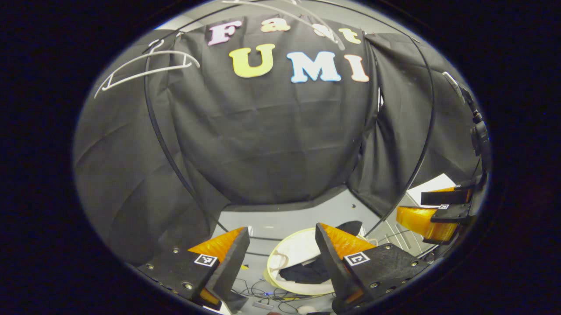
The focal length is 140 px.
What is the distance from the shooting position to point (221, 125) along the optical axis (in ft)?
2.881

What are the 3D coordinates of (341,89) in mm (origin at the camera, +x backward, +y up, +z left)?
(-840, 582, -445)

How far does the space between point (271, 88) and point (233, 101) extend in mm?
268

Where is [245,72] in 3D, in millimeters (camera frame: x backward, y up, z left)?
(-758, 674, 237)

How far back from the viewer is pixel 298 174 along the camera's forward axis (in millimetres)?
1108

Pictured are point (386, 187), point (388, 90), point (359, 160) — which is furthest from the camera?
point (359, 160)

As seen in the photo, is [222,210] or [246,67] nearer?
[246,67]

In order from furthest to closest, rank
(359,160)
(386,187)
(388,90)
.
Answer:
(359,160) → (386,187) → (388,90)

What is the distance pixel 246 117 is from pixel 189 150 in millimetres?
526

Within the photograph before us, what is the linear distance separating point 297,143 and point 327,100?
41.7cm

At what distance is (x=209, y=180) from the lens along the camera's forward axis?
1059 millimetres

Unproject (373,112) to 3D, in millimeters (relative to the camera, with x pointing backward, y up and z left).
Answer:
(-917, 448, -770)

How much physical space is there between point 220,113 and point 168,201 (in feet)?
2.490

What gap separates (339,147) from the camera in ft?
3.390

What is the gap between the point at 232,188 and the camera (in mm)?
1130

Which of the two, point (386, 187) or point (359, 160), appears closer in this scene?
point (386, 187)

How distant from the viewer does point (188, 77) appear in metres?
0.675

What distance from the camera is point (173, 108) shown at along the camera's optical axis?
2.452 ft

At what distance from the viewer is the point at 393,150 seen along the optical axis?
88.8cm

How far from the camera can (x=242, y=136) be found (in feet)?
3.036

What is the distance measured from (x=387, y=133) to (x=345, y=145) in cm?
42.9

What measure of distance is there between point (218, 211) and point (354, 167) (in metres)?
1.369
